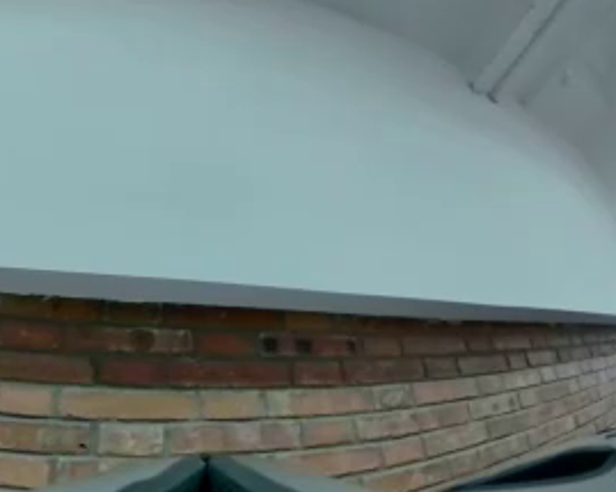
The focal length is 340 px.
**Question:** I'm wondering how far the point at 266,227 is from the point at 218,353. In mm, please.
**Answer:** 244

**Question:** How much distance separates the camera from the point at 239,399 in mm?
**Answer:** 556

**Question:** How far into the scene is the point at 104,10, counting from the camera in mm?
**Answer:** 866

**Question:** What's the camera's distance to the point at 266,227 in mm?
**Answer:** 618

